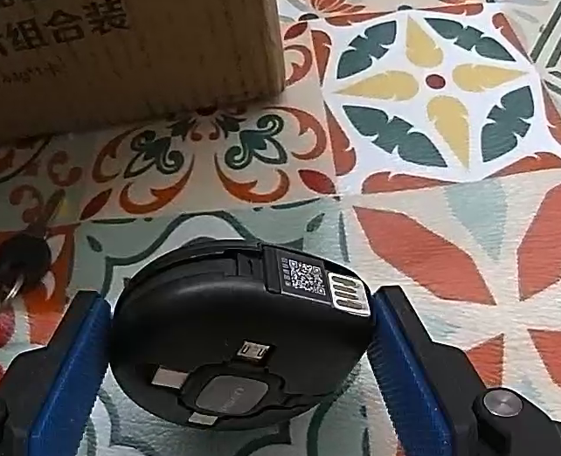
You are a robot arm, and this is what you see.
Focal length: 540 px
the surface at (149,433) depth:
14 cm
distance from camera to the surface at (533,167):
17 cm
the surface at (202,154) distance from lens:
19 cm
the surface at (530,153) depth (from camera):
18 cm
